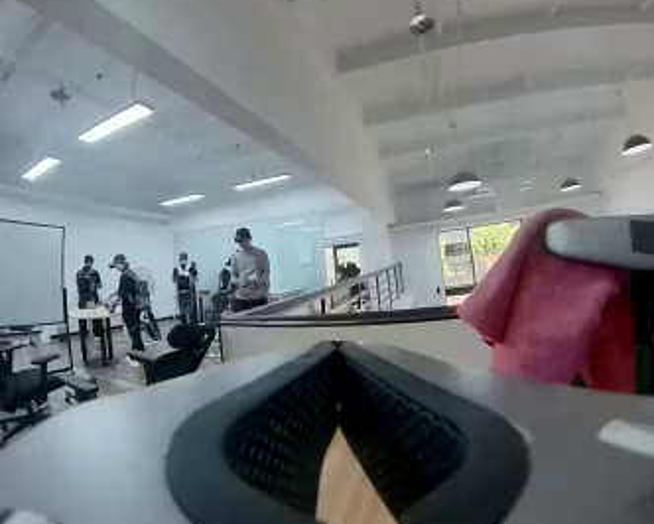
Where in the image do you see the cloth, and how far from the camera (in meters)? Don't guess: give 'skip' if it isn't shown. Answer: (568, 306), 0.15m
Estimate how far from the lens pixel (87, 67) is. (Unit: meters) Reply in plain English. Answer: It's roughly 2.45m from the lens.
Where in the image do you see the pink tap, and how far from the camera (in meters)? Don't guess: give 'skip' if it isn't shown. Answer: skip
